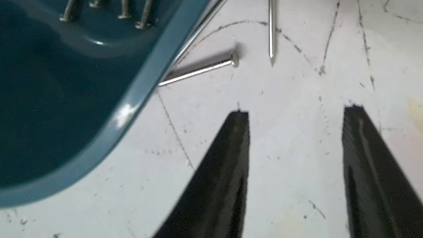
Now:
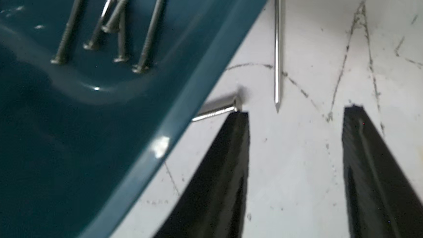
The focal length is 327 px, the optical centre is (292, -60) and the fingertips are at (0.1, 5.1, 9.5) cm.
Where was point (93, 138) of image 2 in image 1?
[93, 86]
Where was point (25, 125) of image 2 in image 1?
[35, 74]
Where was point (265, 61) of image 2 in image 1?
[260, 19]
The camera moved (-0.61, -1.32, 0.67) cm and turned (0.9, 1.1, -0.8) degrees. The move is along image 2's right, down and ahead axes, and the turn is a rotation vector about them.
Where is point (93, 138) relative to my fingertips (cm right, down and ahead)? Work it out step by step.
In image 1: (93, 86)
Lens distortion: small
With the camera's turn undone = (93, 86) rotated by (-0.9, -1.1, 0.8) degrees = (81, 91)
Shift in y = 91 − 138 = -47 px
Pixels from centre = 91 − (-60) = 151 px
Depth = (focal length × move down − pixels from centre × move ahead) ÷ shift = (327 × (-1.32) − 151 × 0.67) ÷ (-47) = (-431.64 − 101.17) ÷ (-47) = -532.81 ÷ (-47) = 11.3 cm
Right of the camera ≈ -6.9 cm
Down from the camera ≈ 6.4 cm
Offset = (right, down, depth) − fingertips = (-6.9, 6.4, 11.3) − (0.1, 5.1, 9.5) = (-7.0, 1.3, 1.8) cm
If I closed now, would that point be between the fingertips? no
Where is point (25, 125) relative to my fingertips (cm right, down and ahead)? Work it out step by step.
In image 1: (35, 74)
Lens distortion: small
With the camera's turn undone = (35, 74) rotated by (-0.9, -1.1, 0.8) degrees = (21, 78)
Shift in y = 78 − 125 = -47 px
Pixels from centre = 78 − (-60) = 138 px
Depth = (focal length × move down − pixels from centre × move ahead) ÷ shift = (327 × (-1.32) − 138 × 0.67) ÷ (-47) = (-431.64 − 92.46) ÷ (-47) = -524.1 ÷ (-47) = 11.2 cm
Right of the camera ≈ -9.2 cm
Down from the camera ≈ 6.0 cm
Offset = (right, down, depth) − fingertips = (-9.2, 6.0, 11.2) − (0.1, 5.1, 9.5) = (-9.3, 0.9, 1.7) cm
If I closed now, would that point be between the fingertips? no
